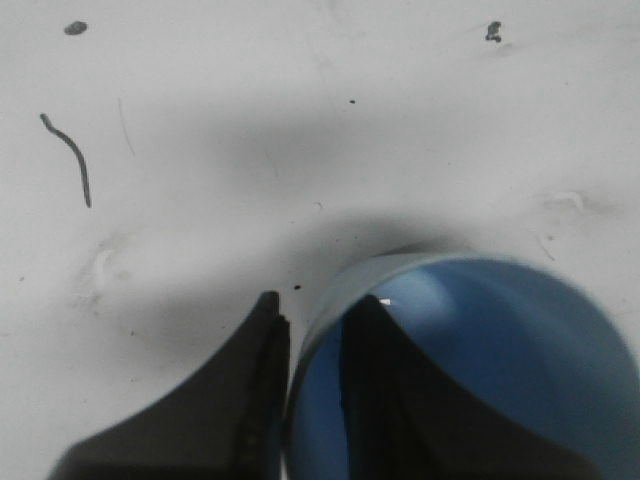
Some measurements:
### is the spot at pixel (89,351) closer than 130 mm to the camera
No

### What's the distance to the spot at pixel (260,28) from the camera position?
Around 175 mm

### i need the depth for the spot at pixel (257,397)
Around 75 mm

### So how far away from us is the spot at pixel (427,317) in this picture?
Around 179 mm

